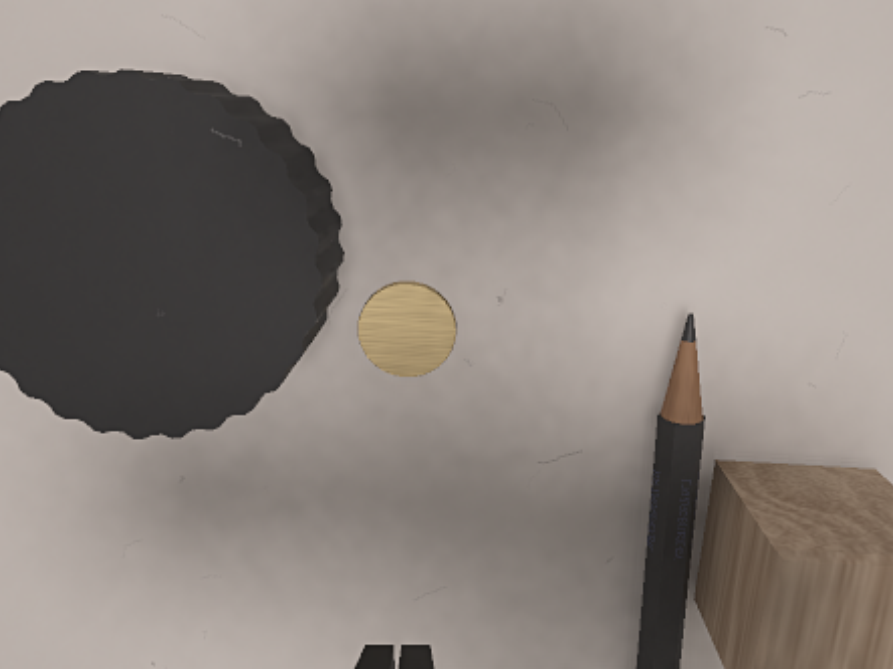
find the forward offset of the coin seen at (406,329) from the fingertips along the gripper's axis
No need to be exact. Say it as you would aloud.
five centimetres
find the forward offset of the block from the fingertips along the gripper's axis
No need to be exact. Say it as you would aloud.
two centimetres
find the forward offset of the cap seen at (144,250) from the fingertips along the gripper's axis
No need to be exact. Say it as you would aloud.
three centimetres
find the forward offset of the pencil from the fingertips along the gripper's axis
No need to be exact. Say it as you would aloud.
five centimetres
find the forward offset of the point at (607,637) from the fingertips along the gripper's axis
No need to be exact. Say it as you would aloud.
five centimetres
